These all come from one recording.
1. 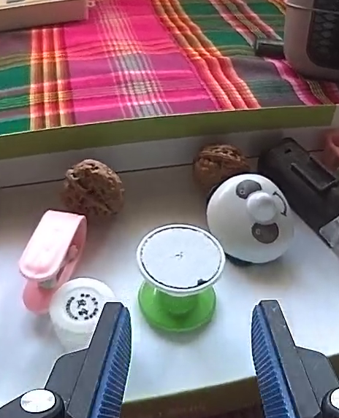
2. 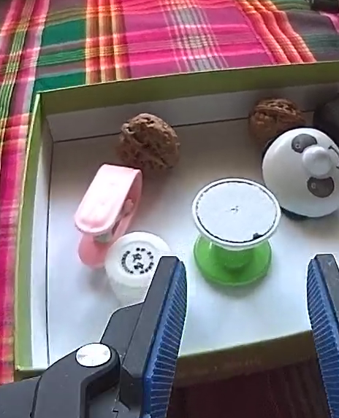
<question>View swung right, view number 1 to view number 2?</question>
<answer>no</answer>
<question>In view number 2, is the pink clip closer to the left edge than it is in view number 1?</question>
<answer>no</answer>
